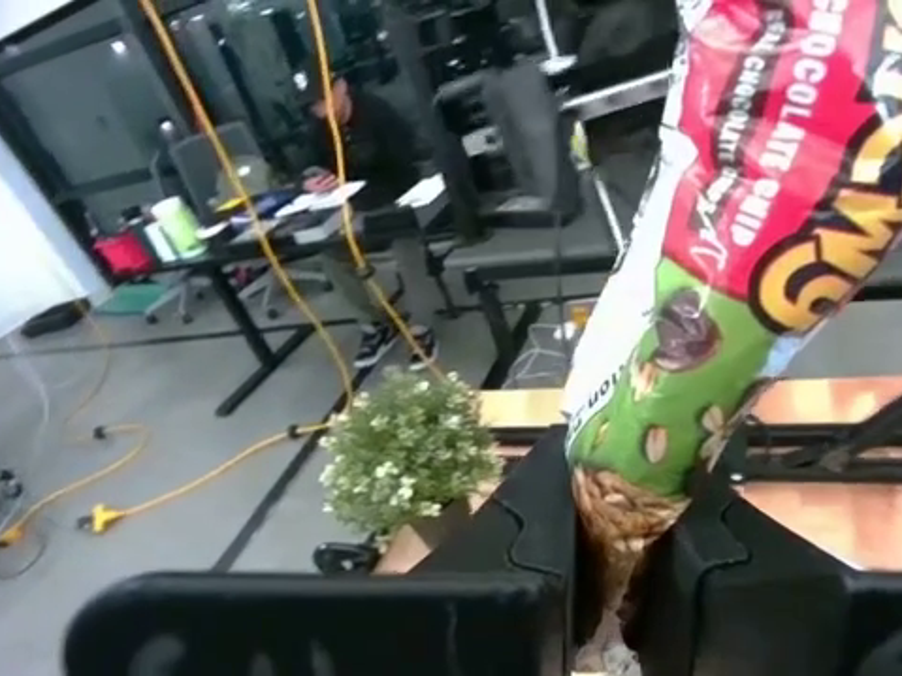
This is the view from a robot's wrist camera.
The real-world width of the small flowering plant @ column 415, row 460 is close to 19 cm.
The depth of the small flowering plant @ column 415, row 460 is 62 cm.
